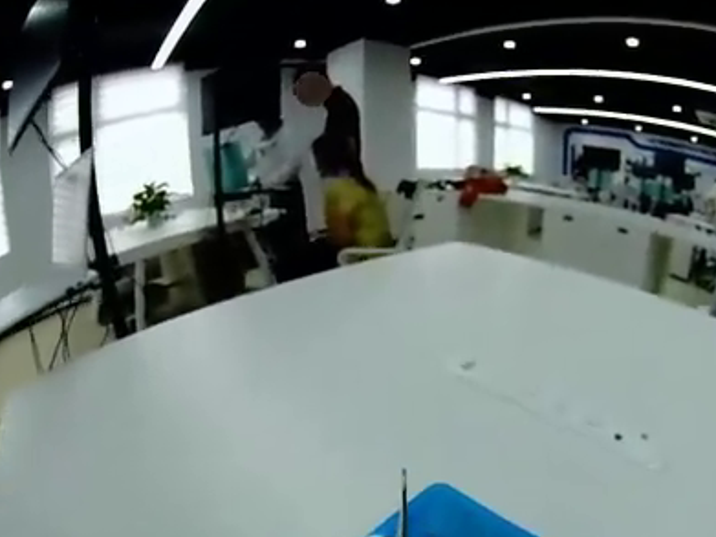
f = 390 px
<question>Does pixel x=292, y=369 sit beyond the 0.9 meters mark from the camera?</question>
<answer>No</answer>
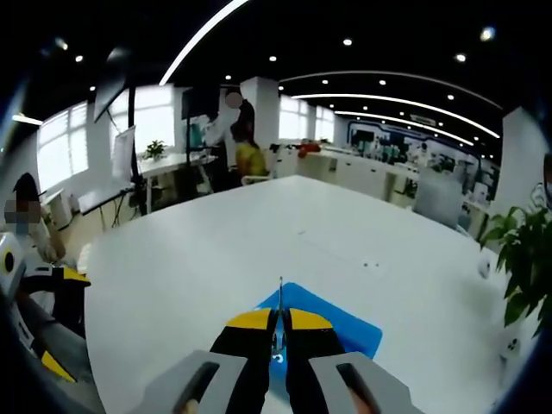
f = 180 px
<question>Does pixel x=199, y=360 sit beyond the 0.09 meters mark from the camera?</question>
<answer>No</answer>
